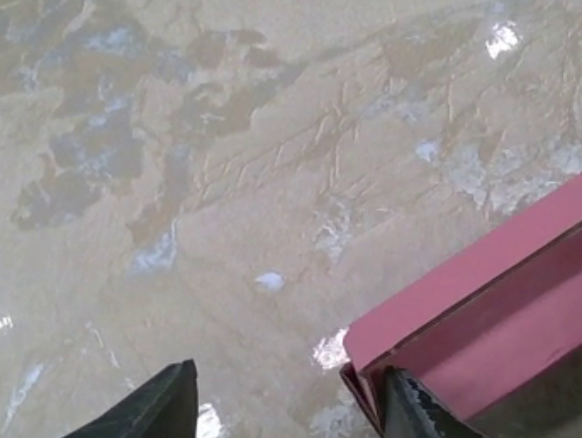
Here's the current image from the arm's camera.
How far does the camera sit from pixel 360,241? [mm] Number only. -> 243
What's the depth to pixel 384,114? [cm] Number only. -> 25.9
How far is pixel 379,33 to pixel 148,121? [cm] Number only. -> 10.0
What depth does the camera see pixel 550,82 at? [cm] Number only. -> 25.0
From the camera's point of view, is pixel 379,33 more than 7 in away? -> Yes
